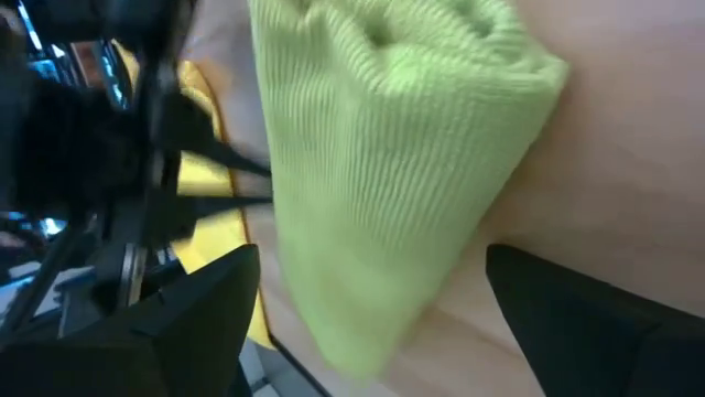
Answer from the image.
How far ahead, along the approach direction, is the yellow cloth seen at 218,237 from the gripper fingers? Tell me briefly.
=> About 175 mm, forward only.
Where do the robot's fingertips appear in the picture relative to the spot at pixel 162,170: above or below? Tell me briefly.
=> In the picture, the robot's fingertips are below the spot at pixel 162,170.
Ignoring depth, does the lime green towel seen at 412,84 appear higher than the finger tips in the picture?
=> Yes.
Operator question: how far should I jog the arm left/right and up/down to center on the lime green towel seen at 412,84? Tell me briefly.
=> About 3 mm to the right and 51 mm up.
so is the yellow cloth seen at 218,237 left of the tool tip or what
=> yes
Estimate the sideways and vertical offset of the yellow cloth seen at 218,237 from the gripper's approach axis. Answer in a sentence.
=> Aligning the claw with the yellow cloth seen at 218,237 in gripper coordinates takes 122 mm to the left and 83 mm down.
